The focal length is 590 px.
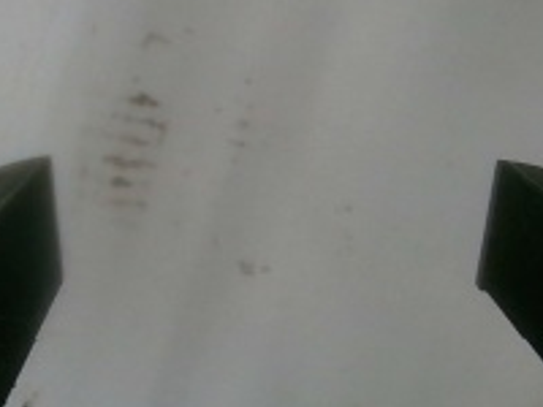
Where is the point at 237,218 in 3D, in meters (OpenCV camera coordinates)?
(-0.018, 0.008, 0.306)

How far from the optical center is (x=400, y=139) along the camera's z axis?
11.91 inches

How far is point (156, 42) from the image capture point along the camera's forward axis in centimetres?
30.2

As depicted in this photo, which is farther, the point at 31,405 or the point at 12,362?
the point at 31,405

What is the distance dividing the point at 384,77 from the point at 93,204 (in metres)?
0.165

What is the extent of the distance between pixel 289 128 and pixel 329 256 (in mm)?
68

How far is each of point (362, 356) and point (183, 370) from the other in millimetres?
93

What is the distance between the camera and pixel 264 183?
1.001 feet

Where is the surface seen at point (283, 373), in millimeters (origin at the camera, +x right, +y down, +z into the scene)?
(5, 87, 310)

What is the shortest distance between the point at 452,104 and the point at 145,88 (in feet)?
0.512

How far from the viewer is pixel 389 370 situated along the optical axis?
0.309 meters

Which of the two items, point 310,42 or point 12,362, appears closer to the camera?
point 12,362

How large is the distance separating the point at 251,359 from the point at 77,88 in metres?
0.170

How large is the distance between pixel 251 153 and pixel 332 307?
0.293 ft

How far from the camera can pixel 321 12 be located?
30.0 centimetres

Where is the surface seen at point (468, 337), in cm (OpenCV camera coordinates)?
(9.7, 6.6, 30.7)

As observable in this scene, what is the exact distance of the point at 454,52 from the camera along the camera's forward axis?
0.300 m

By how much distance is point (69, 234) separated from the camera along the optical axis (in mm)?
309

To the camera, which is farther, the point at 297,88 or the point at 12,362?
the point at 297,88

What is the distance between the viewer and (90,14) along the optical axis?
30.2cm

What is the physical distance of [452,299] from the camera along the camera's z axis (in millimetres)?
306
